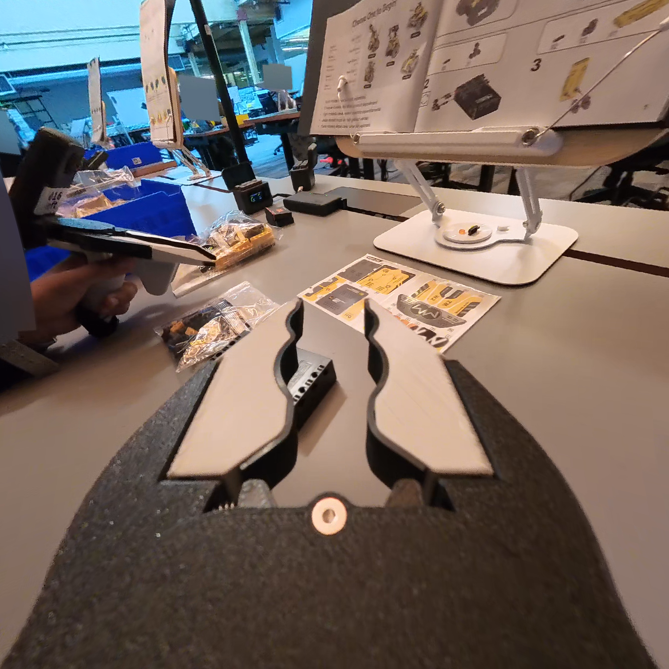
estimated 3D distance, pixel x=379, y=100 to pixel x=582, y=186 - 2.83 metres
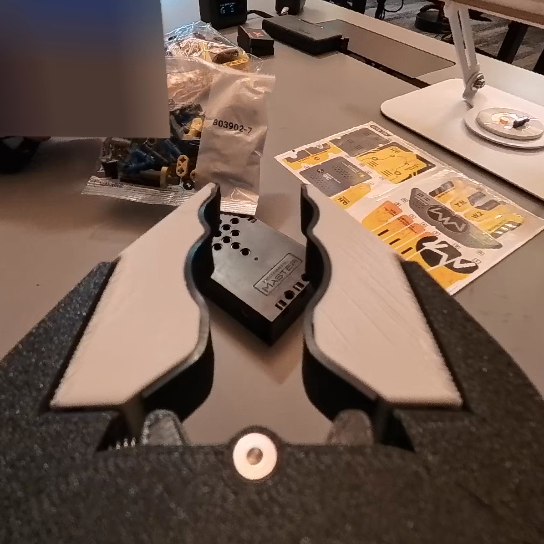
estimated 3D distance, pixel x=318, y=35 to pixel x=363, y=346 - 0.56 metres
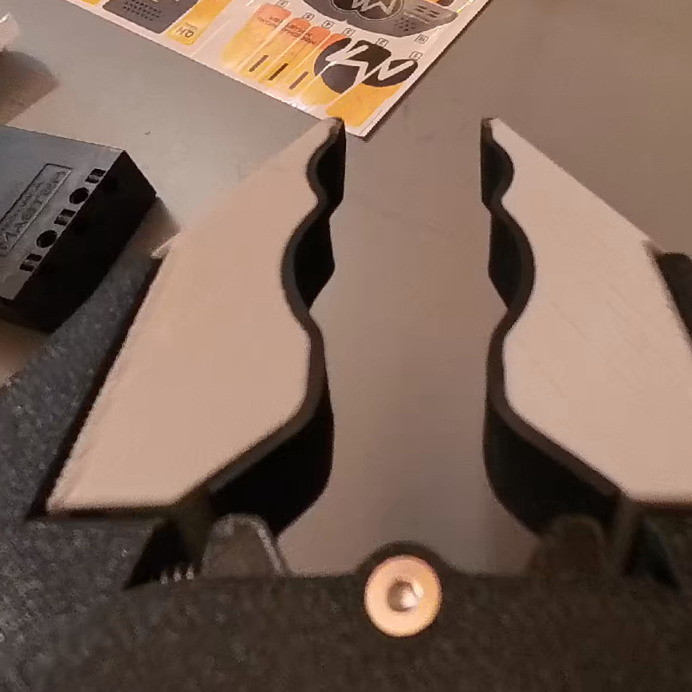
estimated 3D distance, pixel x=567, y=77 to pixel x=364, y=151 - 0.08 metres
